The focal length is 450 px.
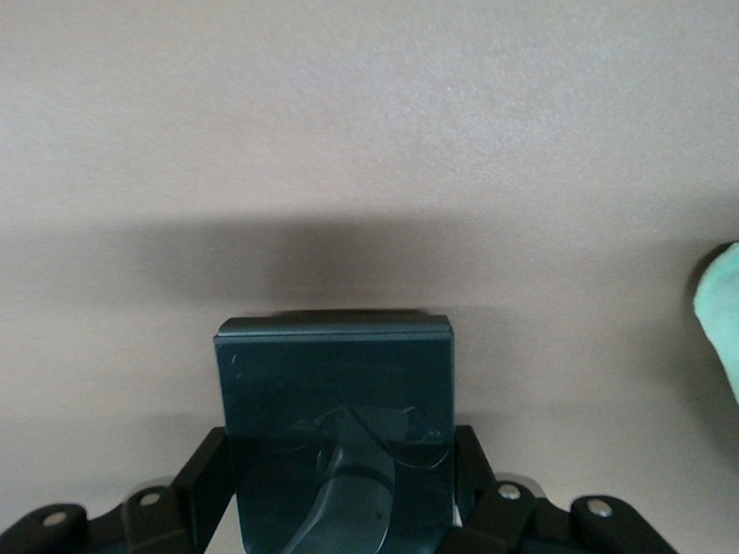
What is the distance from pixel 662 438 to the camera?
158 millimetres

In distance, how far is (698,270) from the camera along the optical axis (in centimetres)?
14.5

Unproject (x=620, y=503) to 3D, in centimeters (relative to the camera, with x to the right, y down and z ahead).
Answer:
(5.6, 5.1, 10.0)

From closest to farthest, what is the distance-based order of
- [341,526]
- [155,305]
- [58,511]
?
[58,511] < [341,526] < [155,305]

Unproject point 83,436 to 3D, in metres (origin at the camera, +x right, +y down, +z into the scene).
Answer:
(-0.107, 0.059, 0.164)

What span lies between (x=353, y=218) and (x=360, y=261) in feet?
0.05

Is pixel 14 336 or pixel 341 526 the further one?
pixel 14 336

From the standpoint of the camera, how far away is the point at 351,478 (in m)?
0.13

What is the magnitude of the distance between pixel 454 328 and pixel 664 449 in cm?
9.0

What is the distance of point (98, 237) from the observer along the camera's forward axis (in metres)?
0.15

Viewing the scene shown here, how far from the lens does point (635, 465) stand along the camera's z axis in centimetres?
16.1

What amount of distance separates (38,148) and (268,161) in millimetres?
74

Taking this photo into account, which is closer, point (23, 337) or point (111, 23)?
point (111, 23)

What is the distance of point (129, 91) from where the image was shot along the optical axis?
137 millimetres

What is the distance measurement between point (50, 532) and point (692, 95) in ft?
0.67

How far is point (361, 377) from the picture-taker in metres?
0.13

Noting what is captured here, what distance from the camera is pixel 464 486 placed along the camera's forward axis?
0.423 feet

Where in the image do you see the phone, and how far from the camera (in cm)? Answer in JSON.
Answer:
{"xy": [334, 380], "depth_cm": 12.7}
